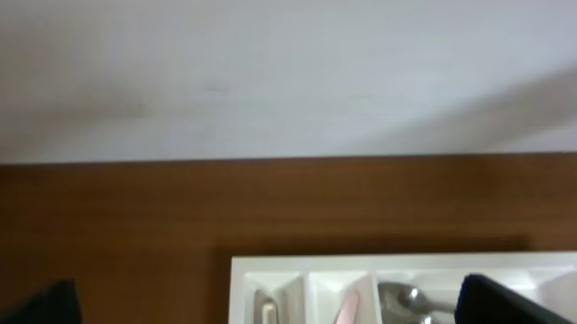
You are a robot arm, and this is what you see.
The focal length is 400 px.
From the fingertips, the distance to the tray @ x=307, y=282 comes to 16 inches.
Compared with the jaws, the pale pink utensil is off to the right.
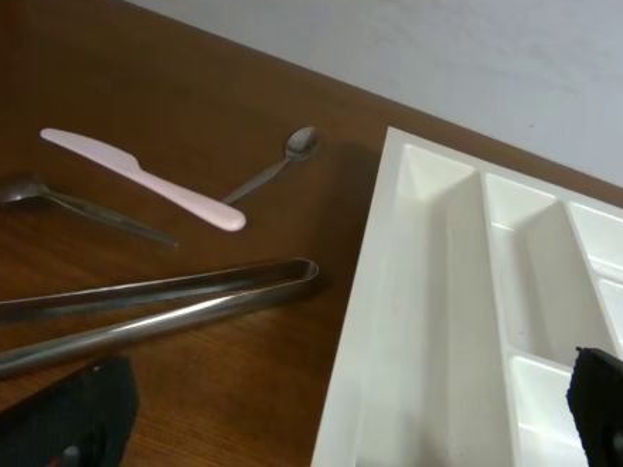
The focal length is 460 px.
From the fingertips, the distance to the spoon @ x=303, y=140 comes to 15 inches.
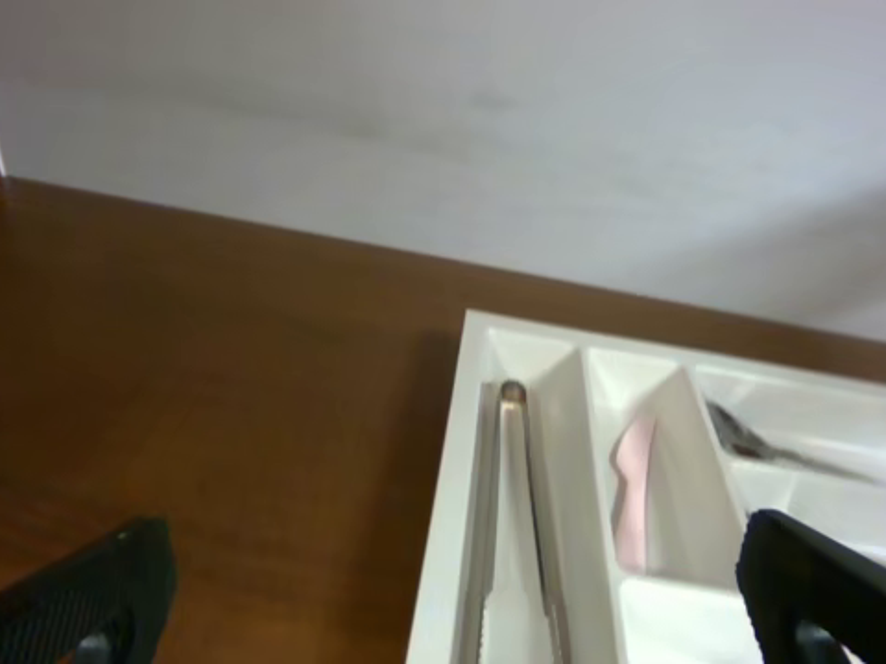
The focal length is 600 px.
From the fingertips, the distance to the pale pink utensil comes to 14 inches.
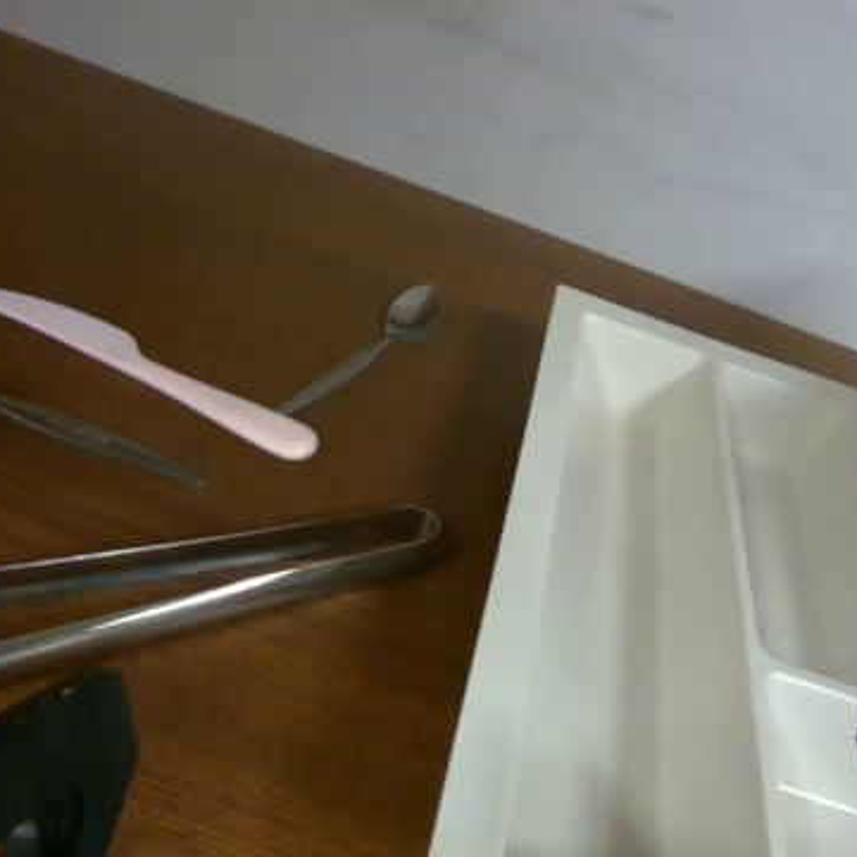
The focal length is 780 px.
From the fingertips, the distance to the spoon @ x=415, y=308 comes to 15 inches.
